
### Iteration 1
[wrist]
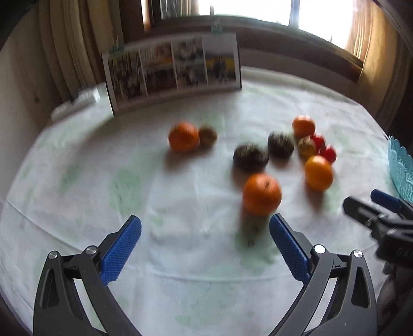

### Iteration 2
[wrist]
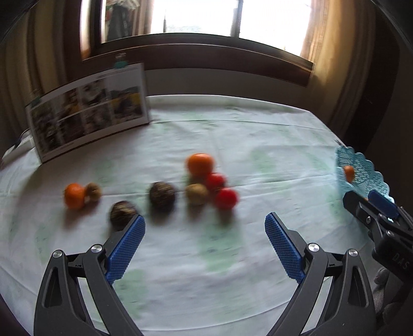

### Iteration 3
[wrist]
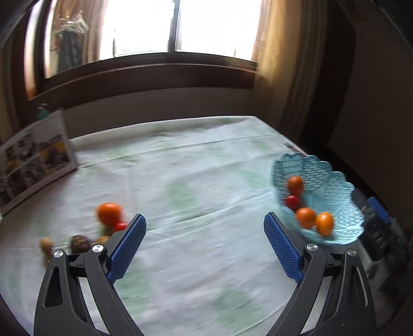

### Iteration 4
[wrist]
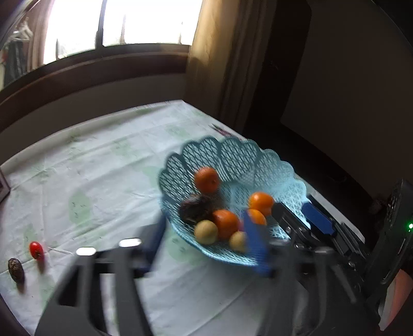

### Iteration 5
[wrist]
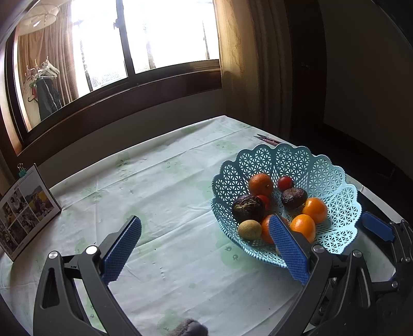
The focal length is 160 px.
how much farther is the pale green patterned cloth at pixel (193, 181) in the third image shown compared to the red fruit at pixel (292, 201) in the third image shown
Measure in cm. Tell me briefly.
Roughly 5.0 centimeters.

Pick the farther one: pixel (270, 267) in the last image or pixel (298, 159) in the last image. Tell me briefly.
Pixel (298, 159) in the last image.

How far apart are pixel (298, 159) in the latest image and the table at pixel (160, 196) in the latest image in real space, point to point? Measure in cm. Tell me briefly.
Somewhere around 25.7 centimeters.

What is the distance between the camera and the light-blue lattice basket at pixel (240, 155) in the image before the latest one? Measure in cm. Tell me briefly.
Roughly 27.7 centimeters from the viewpoint.

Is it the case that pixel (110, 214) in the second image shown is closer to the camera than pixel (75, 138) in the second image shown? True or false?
True

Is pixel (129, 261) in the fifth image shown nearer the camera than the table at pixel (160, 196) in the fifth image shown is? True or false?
True

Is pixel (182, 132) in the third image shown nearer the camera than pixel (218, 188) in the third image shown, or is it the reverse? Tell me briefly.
Pixel (218, 188) in the third image shown is the nearer one.

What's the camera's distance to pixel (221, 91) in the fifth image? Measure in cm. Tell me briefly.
It's 80.3 centimeters away.

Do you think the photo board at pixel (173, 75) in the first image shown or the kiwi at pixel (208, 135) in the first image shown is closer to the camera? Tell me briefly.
The nearer one is the kiwi.

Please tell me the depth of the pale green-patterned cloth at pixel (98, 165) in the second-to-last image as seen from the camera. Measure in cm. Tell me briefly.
25.0 centimeters.

